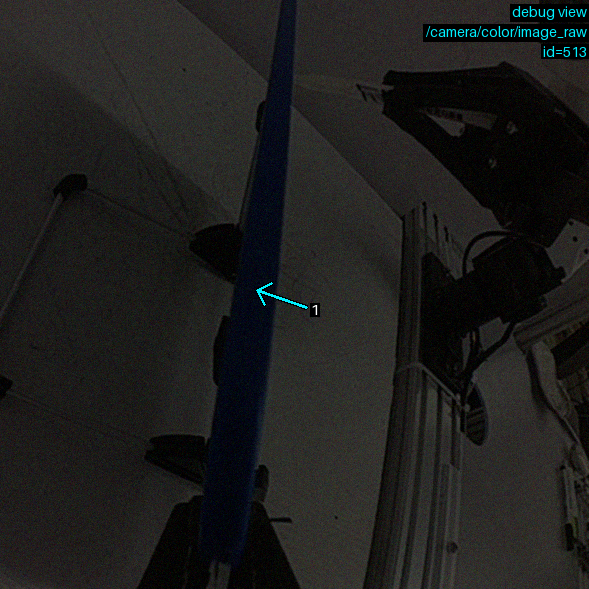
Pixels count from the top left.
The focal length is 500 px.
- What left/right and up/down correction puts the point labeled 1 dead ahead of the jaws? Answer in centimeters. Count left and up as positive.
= -0.5, 5.4
